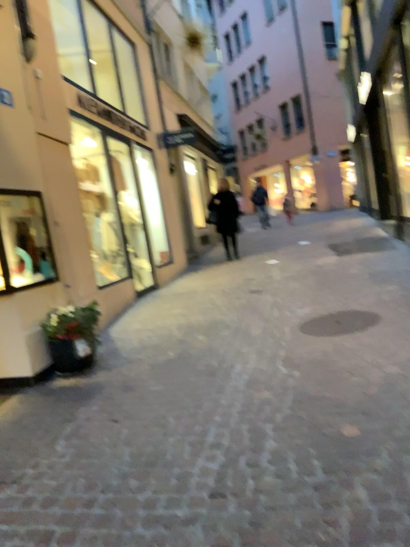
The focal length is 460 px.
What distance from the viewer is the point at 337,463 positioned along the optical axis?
2119 millimetres

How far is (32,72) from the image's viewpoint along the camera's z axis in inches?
176

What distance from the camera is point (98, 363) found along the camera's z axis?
420 cm

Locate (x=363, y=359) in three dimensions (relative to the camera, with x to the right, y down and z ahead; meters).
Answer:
(1.12, 0.64, 3.23)

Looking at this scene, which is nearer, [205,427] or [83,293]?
[205,427]

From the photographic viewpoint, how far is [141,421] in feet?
9.67

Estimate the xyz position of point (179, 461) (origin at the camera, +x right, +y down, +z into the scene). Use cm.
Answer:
(-13, 102, 242)

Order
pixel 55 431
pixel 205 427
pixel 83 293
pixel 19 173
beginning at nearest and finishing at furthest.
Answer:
1. pixel 205 427
2. pixel 55 431
3. pixel 19 173
4. pixel 83 293

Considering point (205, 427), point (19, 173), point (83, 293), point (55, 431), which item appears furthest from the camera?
point (83, 293)

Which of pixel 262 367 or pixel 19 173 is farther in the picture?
pixel 19 173

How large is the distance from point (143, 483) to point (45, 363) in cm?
211

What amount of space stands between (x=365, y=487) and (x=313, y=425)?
1.92ft

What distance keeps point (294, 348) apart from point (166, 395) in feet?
3.78

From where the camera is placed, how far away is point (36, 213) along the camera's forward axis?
4445mm

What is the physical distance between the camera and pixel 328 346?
3.64m

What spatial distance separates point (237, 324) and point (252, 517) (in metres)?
2.92

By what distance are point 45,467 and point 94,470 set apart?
325mm

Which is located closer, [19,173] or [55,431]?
[55,431]

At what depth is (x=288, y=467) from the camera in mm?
2176

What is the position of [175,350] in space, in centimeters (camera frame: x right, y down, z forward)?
(-27, 77, 428)

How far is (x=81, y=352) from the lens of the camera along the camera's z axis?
4027 mm

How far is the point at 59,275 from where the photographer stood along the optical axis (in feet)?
15.2

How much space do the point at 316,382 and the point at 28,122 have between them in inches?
138
